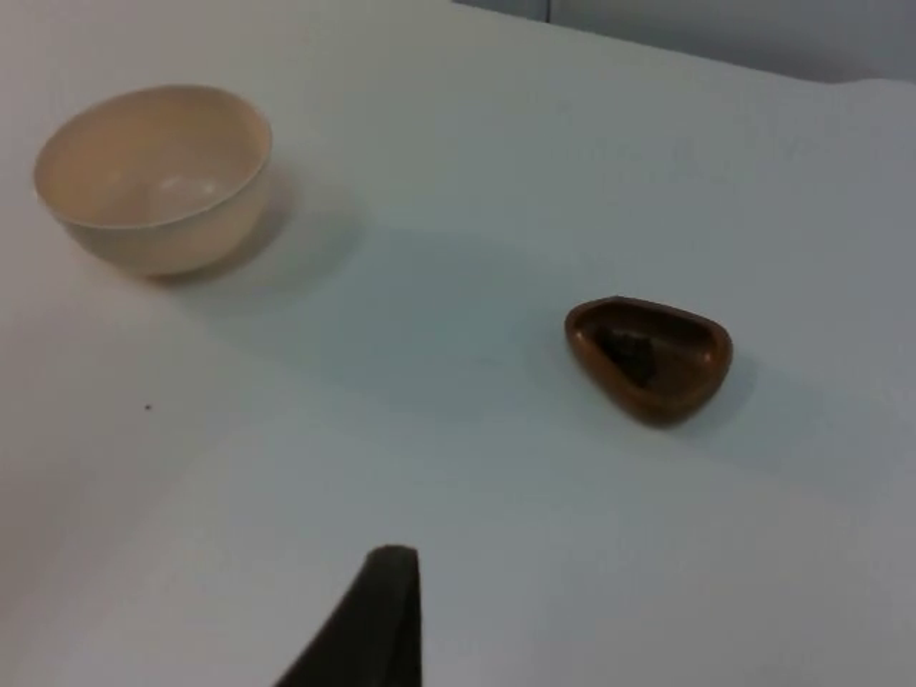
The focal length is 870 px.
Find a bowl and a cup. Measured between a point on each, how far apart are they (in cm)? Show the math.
Bowl: pixel (153, 172), depth ≈ 61.0 cm
Cup: pixel (650, 355), depth ≈ 49.9 cm
Difference across the image ≈ 34.6 cm
Depth difference = 61.0 - 49.9 = 11.1 cm
Total distance = √(difference across the image² + depth difference²) = √(34.6² + 11.1²) = 36.3 cm
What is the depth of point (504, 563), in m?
0.43
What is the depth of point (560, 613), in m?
0.41
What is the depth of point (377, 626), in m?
0.09
